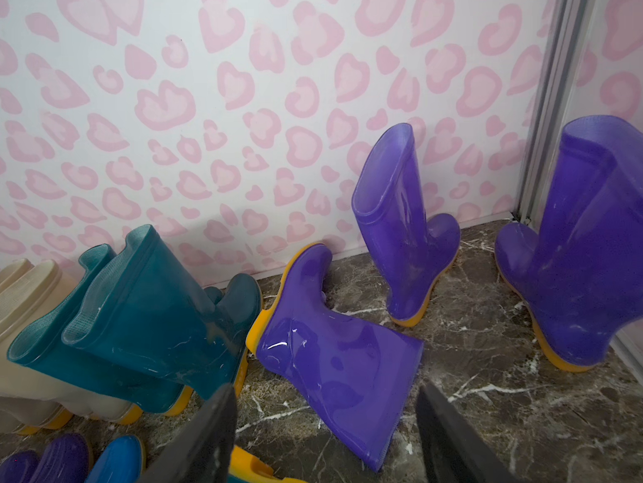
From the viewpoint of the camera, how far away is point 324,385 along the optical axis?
0.421 m

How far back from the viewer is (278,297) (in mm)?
513

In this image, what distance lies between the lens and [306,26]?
15.51 inches

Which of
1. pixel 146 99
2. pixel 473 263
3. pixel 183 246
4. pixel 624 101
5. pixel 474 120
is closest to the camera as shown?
pixel 624 101

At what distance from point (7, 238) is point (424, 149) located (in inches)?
35.04

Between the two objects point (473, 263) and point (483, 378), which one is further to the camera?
point (473, 263)

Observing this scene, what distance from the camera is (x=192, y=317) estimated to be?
1.359ft

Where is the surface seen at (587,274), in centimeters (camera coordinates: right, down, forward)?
(26.6, 3.0, 27.5)

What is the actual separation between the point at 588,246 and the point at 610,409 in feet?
0.723

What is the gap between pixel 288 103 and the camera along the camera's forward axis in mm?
457

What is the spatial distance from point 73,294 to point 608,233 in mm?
573

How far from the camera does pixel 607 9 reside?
0.347 metres

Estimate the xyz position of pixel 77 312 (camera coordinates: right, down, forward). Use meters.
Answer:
(-0.295, 0.080, 0.339)

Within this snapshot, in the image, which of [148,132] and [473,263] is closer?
[148,132]

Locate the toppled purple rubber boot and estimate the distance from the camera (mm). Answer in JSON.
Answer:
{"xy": [339, 355], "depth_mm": 438}

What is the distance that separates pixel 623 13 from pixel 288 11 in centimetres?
41.5

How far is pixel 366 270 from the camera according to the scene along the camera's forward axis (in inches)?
23.19

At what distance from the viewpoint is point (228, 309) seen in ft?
1.741

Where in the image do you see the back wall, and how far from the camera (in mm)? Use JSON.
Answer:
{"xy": [230, 119], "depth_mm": 472}
